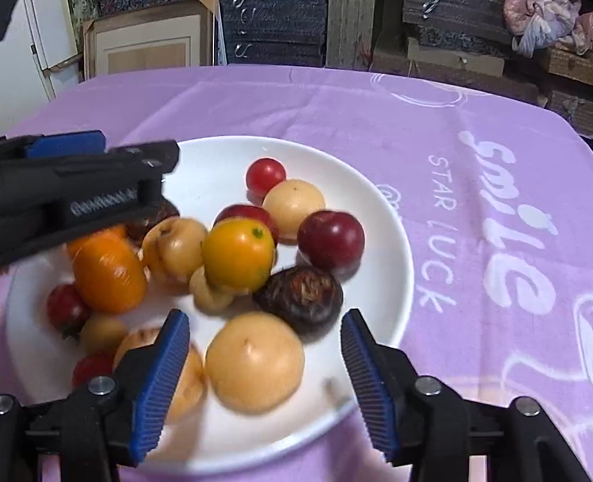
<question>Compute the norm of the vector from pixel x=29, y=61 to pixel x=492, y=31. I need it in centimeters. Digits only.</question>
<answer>172.1</answer>
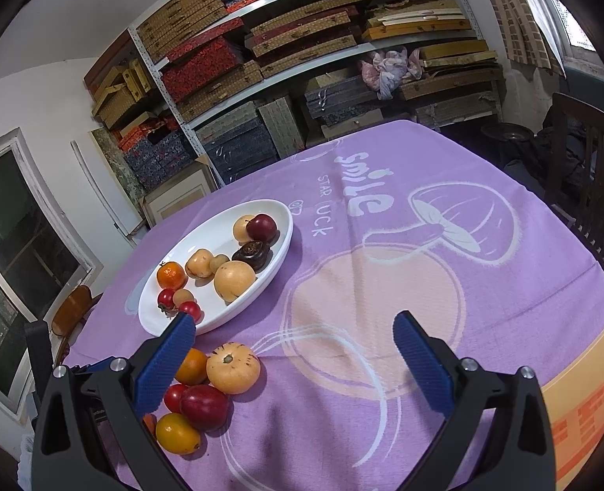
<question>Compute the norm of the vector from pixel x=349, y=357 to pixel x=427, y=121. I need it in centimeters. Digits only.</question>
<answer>128.5</answer>
